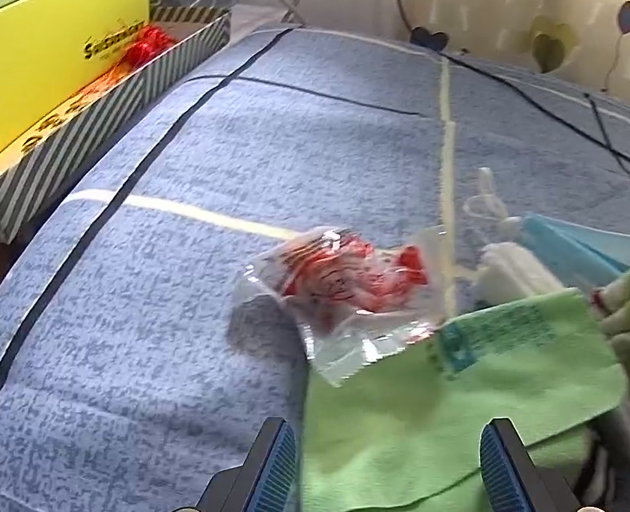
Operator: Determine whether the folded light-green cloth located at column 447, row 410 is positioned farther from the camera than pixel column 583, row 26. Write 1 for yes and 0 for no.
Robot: 0
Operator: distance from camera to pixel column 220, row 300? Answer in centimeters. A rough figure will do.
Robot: 18 cm
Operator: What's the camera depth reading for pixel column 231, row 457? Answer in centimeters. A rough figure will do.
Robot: 13 cm
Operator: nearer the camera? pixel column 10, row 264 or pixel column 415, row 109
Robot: Pixel column 10, row 264
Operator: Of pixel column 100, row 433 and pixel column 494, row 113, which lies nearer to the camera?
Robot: Pixel column 100, row 433
